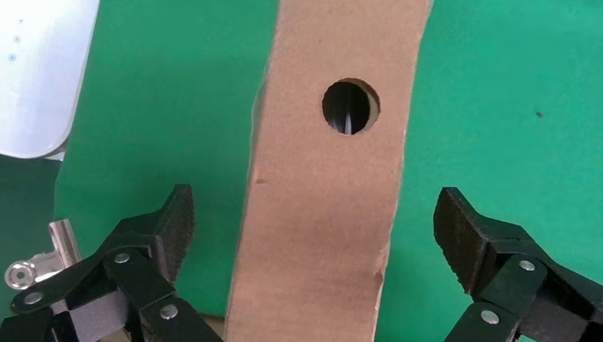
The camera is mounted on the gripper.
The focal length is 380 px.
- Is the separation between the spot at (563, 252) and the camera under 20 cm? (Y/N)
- N
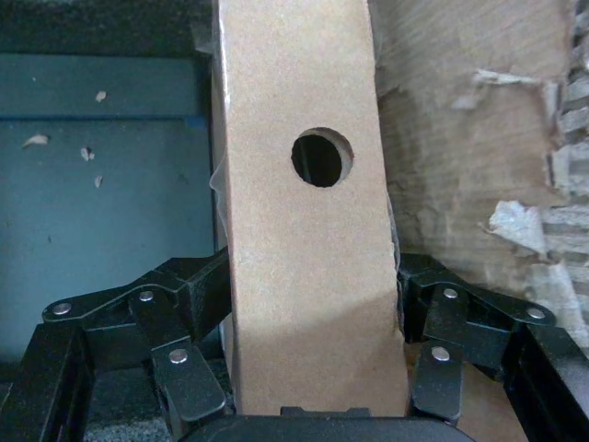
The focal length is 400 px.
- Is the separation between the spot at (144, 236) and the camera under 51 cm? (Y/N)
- Y
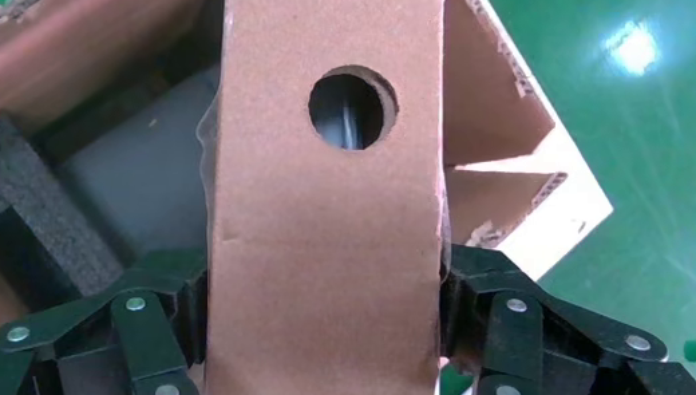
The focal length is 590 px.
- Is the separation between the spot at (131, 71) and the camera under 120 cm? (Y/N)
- Y
